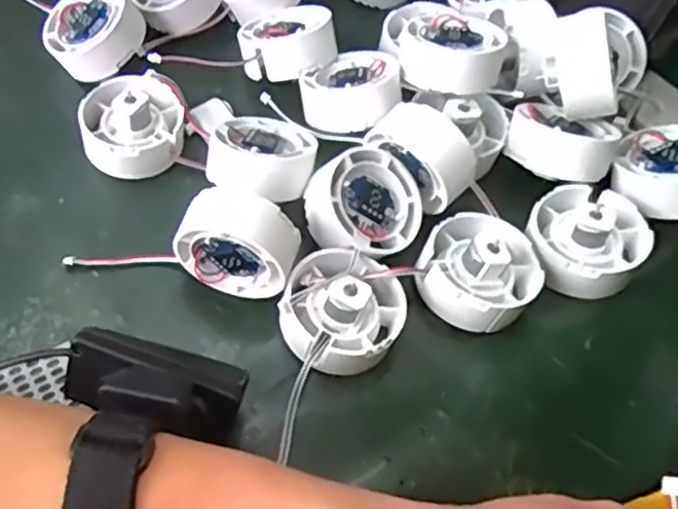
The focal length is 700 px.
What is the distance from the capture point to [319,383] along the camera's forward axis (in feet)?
1.055

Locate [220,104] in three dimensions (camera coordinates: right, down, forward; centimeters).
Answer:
(-6.8, -8.5, 38.8)

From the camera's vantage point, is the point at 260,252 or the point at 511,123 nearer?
the point at 260,252

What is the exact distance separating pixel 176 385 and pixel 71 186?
0.485 feet

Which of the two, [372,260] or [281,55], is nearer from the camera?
[372,260]

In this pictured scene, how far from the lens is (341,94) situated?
1.228ft

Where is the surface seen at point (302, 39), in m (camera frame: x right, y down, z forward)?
(-0.021, -0.117, 0.379)

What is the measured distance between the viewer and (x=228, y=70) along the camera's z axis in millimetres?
396

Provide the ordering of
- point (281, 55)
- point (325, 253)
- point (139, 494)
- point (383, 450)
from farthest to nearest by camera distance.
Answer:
point (281, 55) → point (325, 253) → point (383, 450) → point (139, 494)

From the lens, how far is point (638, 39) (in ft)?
1.380

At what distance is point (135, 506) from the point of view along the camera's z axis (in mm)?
209

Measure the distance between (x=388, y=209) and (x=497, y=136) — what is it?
0.091m

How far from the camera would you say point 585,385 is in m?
0.337

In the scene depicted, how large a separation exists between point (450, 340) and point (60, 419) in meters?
0.187

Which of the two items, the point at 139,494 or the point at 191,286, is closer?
the point at 139,494

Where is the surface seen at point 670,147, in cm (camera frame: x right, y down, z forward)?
(17.1, -5.7, 39.4)

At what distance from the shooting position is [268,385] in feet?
1.041

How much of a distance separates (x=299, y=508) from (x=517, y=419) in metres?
0.139

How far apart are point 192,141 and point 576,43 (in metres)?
0.205

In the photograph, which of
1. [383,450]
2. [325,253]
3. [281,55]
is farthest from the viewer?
[281,55]

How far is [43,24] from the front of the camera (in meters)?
0.375

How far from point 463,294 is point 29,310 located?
0.661 ft

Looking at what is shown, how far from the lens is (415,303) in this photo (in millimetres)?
352
